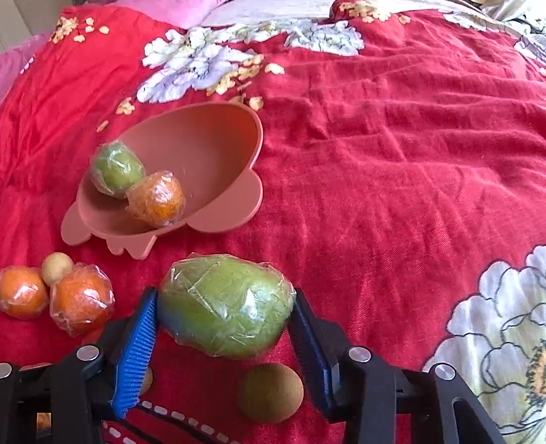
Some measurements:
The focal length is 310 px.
Query: What's the camera's distance to the surface at <185, 244>? No need to be exact.
Result: around 0.17 m
Query: does the surface at <54, 2> sit further than 0.6 m away from the lens
Result: yes
Query: Let me check the distance from the surface at <54, 2> to the surface at <185, 244>. No need to be exact.
Result: around 2.76 m
Query: Tell me if the surface at <462, 222> is beyond 0.07 m from the camera.
Result: yes
Query: Where along the depth axis is the surface at <204, 396>, counting from the camera? No need to be exact.
Result: around 0.12 m
Query: Which one is closer to the lens, the surface at <92, 274> or the surface at <185, 55>, in this image?
Result: the surface at <92, 274>
Query: How far away does the surface at <59, 225> sit from the point where this was shot? No need to be exact.
Result: around 0.21 m
Query: Give the 3D distance separating the surface at <462, 222> and the surface at <204, 396>. No need to be exact.
Result: around 0.15 m
